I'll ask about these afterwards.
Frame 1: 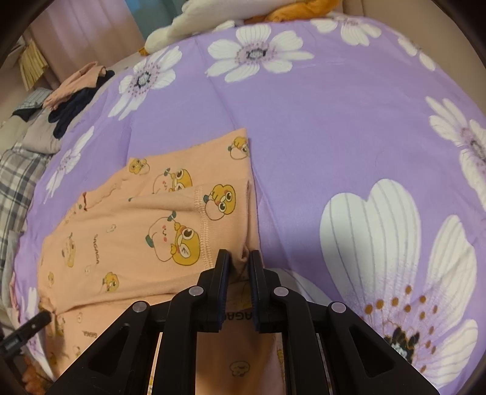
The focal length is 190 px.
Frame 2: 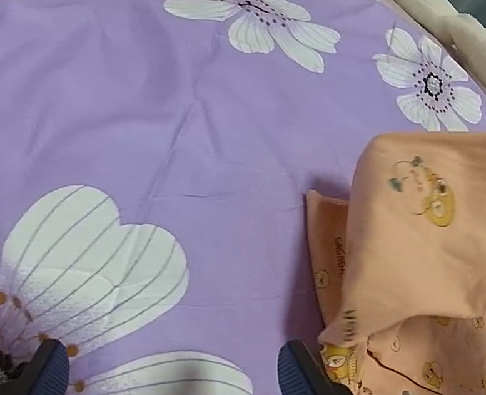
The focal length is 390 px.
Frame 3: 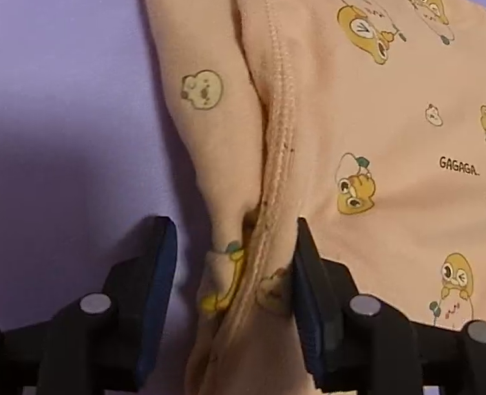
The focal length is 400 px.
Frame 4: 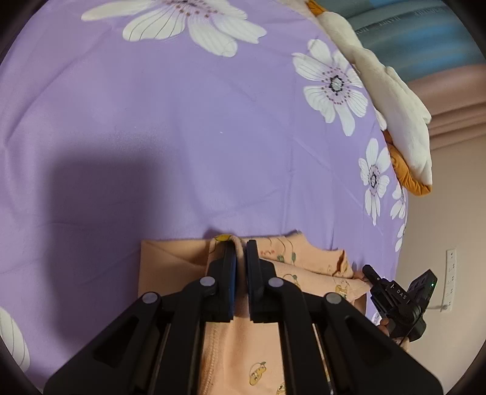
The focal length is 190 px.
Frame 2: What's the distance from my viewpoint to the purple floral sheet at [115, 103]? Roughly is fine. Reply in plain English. It's 0.24 metres away.
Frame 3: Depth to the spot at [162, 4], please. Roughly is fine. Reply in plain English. 0.12 metres from the camera.
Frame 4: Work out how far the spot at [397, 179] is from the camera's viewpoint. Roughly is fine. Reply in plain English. That's 0.52 metres.
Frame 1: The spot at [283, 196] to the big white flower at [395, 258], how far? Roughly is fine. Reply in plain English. I get 0.10 metres.
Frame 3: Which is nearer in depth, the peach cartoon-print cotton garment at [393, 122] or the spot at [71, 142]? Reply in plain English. The spot at [71, 142], I think.
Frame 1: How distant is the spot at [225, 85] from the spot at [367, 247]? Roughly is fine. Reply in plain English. I'd say 0.30 metres.
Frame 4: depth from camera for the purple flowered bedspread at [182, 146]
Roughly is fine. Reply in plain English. About 0.12 metres.
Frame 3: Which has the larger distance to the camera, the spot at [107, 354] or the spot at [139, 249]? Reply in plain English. Farther: the spot at [139, 249]
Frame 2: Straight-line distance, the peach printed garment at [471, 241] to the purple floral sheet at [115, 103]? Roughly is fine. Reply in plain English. Approximately 0.24 metres.
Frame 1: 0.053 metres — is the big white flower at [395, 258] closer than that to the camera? No.
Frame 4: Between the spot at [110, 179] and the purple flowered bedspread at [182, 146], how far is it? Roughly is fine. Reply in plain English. My estimate is 0.06 metres.
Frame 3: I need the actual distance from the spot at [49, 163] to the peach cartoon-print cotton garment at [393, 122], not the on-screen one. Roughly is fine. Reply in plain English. Somewhere around 0.13 metres.
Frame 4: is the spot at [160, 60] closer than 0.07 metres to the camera No.
